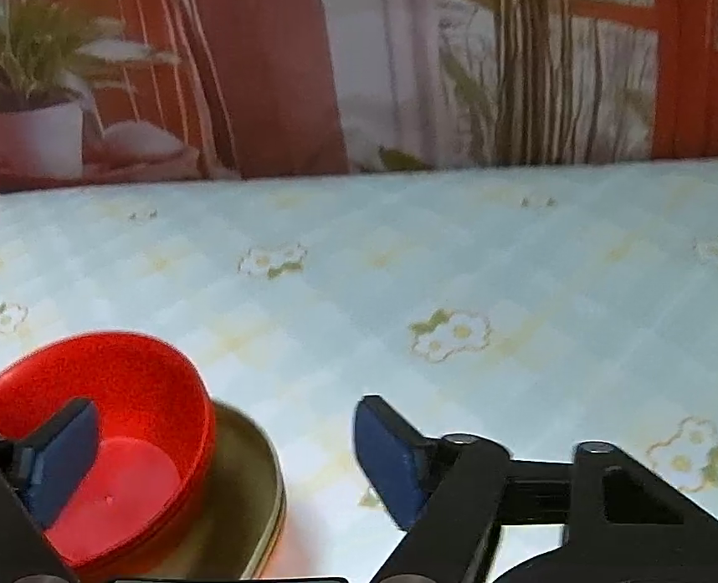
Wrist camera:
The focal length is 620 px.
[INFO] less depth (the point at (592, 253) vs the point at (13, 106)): The point at (592, 253).
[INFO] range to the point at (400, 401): 31.9 cm.
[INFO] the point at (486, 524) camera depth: 7.5 cm.
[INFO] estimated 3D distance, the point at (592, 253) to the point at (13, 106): 58.0 cm.
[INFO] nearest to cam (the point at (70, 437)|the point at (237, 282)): The point at (70, 437).
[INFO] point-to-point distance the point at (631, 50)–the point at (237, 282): 36.9 cm.
